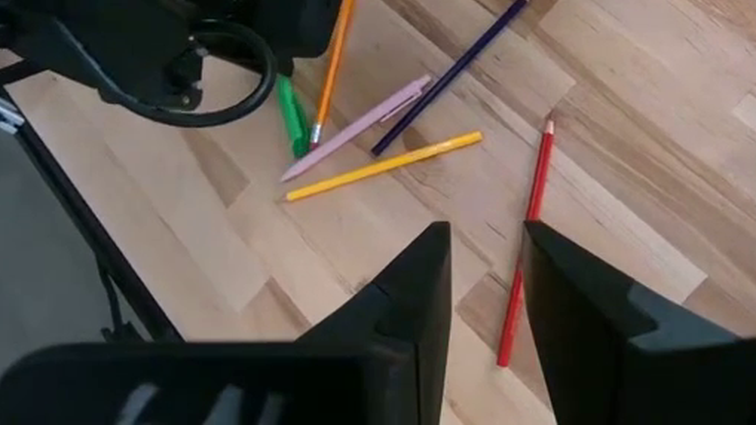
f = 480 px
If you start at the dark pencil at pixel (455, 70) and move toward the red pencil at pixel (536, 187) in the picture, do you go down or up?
down

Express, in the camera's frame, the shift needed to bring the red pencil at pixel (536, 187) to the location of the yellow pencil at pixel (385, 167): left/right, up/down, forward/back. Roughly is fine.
left 11 cm / up 1 cm / forward 3 cm

